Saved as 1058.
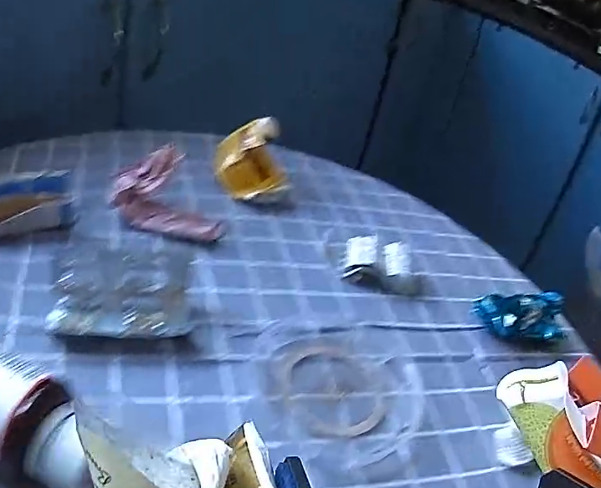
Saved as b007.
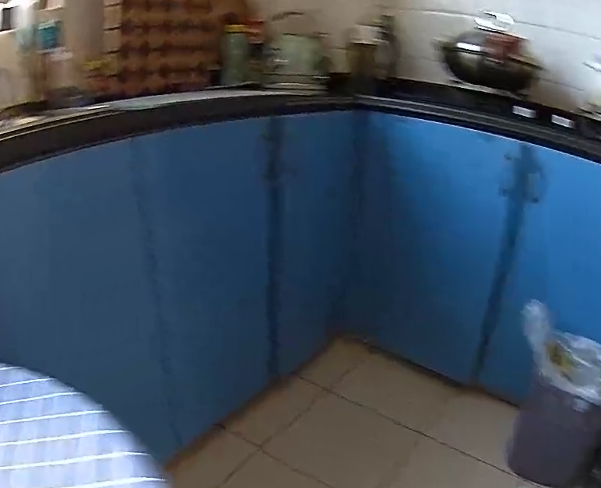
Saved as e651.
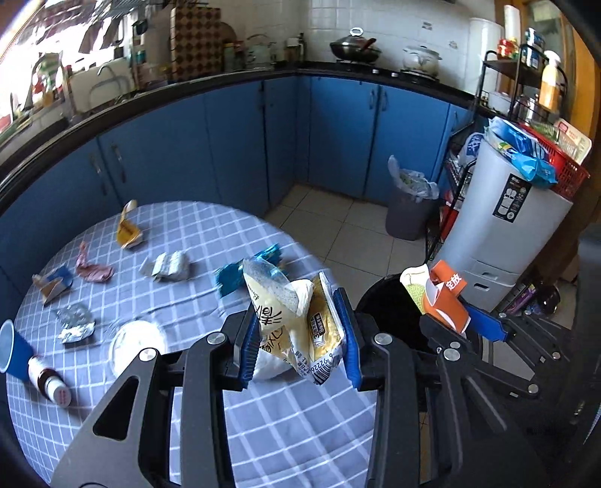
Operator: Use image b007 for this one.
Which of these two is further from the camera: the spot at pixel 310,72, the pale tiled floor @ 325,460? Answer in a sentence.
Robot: Between the spot at pixel 310,72 and the pale tiled floor @ 325,460, the object deeper in the scene is the spot at pixel 310,72.
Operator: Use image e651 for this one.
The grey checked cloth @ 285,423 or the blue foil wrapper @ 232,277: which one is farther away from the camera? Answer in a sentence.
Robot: Out of the grey checked cloth @ 285,423 and the blue foil wrapper @ 232,277, the one further from the camera is the blue foil wrapper.
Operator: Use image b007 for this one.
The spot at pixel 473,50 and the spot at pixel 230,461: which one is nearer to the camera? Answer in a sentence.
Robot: In the depth comparison of the spot at pixel 473,50 and the spot at pixel 230,461, the closer one is the spot at pixel 230,461.
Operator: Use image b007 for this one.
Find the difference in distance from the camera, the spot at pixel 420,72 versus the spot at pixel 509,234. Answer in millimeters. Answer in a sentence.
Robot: With the spot at pixel 509,234 set to zero depth, the spot at pixel 420,72 sits at 553 millimeters.
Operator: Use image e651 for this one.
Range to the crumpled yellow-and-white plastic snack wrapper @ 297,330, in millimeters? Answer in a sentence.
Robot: Seen from the camera, the crumpled yellow-and-white plastic snack wrapper @ 297,330 lies at a depth of 95 millimeters.
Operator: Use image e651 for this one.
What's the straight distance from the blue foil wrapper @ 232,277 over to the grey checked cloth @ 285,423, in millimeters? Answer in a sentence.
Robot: Taking depth into account, the blue foil wrapper @ 232,277 and the grey checked cloth @ 285,423 are 150 millimeters apart.
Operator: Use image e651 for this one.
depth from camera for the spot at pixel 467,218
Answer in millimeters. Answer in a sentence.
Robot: The camera sees the spot at pixel 467,218 at a depth of 585 millimeters.
